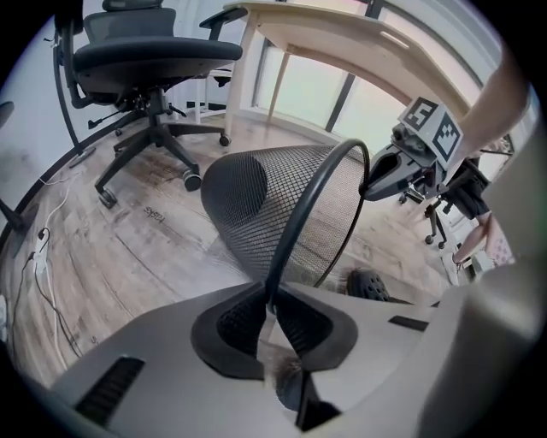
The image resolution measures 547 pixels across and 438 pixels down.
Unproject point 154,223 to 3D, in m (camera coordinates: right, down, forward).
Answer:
(-0.345, 0.013, 0.306)

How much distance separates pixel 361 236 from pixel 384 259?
140 mm

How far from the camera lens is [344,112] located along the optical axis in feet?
3.374

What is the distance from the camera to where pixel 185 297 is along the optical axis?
226mm

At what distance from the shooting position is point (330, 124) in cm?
114.5

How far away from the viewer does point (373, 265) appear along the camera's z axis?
1.243ft

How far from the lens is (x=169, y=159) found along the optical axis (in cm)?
50.0

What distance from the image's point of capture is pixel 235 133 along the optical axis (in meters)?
0.817

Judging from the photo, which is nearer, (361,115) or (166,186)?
(166,186)

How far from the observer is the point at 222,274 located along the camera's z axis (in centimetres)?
27.8

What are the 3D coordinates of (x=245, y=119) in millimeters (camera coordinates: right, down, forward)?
(-253, -1027, 1116)

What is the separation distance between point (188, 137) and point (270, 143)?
1.801ft

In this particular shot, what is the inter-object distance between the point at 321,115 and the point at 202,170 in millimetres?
1445

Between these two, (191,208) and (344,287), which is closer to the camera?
(344,287)

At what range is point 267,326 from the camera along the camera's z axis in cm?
23.1

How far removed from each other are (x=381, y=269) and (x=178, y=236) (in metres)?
0.685

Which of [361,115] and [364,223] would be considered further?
[361,115]
